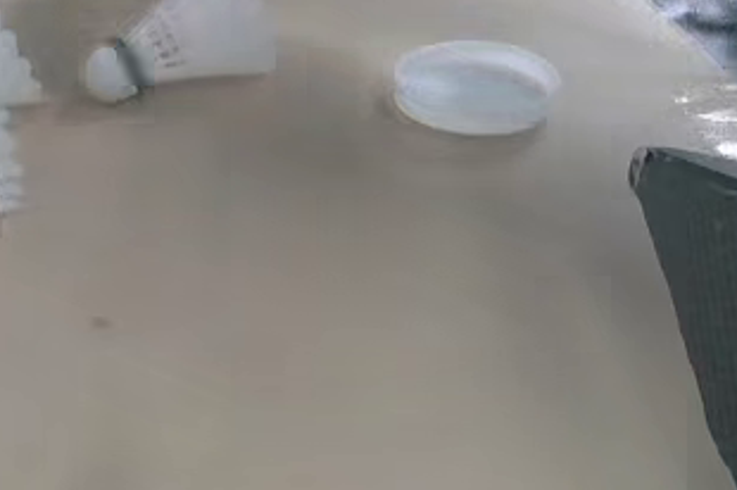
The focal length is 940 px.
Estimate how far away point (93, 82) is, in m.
0.394
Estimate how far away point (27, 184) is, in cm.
34.9
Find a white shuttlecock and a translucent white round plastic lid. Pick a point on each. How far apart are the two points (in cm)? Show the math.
White shuttlecock: at (208, 29), depth ~ 40.5 cm
Translucent white round plastic lid: at (460, 89), depth ~ 39.0 cm
Offset across the image ~ 10.8 cm
Depth offset = 40.5 - 39.0 = 1.5 cm
Total distance = sqrt(offset across the image**2 + depth offset**2) = sqrt(10.8**2 + 1.5**2) = 10.9 cm
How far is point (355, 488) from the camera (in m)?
0.216
